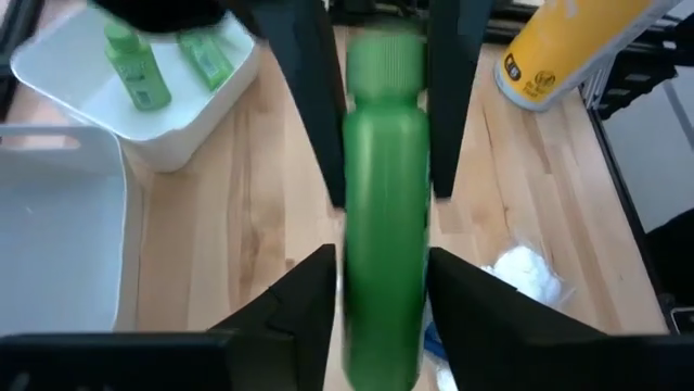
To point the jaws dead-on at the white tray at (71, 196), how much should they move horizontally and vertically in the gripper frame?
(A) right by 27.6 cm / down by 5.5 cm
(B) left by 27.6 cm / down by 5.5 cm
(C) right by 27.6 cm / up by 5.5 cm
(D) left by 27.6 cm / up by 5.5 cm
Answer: B
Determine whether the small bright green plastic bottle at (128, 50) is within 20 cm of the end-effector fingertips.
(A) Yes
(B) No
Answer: B
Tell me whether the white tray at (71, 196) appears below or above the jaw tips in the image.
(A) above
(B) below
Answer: A
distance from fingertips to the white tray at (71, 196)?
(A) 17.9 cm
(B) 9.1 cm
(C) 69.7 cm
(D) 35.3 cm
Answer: D
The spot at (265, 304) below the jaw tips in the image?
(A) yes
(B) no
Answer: A
